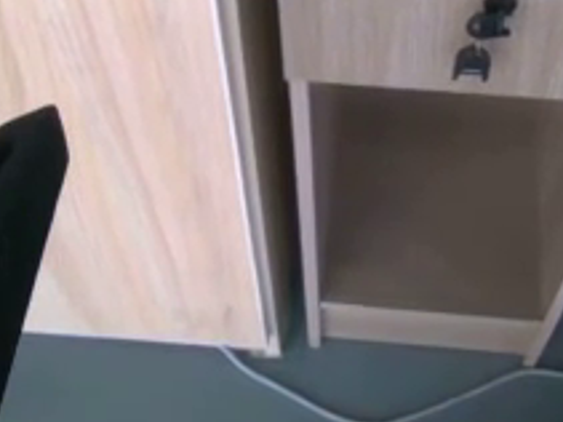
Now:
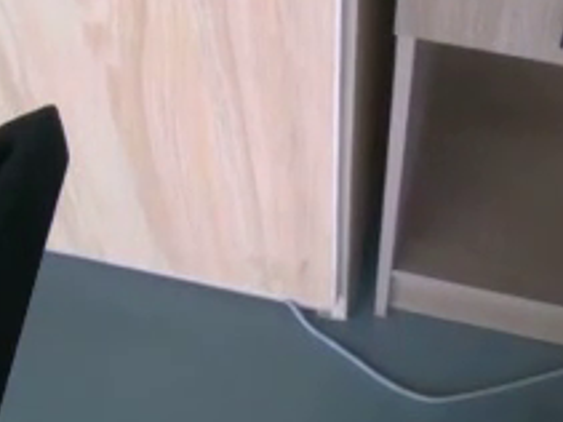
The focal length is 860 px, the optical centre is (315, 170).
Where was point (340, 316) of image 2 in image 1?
[273, 353]
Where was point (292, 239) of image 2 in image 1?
[211, 287]
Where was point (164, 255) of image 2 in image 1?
[83, 318]
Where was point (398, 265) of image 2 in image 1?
[326, 297]
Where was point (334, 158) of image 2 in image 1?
[243, 207]
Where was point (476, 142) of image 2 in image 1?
[390, 160]
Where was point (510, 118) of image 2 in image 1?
[422, 131]
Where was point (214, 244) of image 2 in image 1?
[133, 302]
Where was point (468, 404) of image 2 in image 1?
out of view
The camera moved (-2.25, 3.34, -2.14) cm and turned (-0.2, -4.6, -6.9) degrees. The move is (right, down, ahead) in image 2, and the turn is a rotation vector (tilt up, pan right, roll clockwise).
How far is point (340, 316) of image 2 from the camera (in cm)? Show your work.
Same point in image 1: (273, 353)
Lens distortion: small
With the camera's turn undone = (273, 353) rotated by (0.2, 4.6, 6.9) degrees = (320, 347)
Parallax in y = 347 - 316 = 31 px
Pixels from centre = 347 - 170 = 177 px
Depth = (focal length × move down - pixels from centre × move ahead) / parallax = (860 × 3.34 - 177 × (-2.14)) / 31 = (2872.4 - (-378.78)) / 31 = 3251.18 / 31 = 104.9 cm
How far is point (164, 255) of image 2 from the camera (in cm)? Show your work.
Same point in image 1: (83, 318)
Lens distortion: small
With the camera's turn undone = (83, 318) rotated by (0.2, 4.6, 6.9) degrees = (140, 288)
Parallax in y = 288 - 255 = 33 px
Pixels from centre = 288 - 170 = 118 px
Depth = (focal length × move down - pixels from centre × move ahead) / parallax = (860 × 3.34 - 118 × (-2.14)) / 33 = (2872.4 - (-252.52)) / 33 = 3124.92 / 33 = 94.7 cm
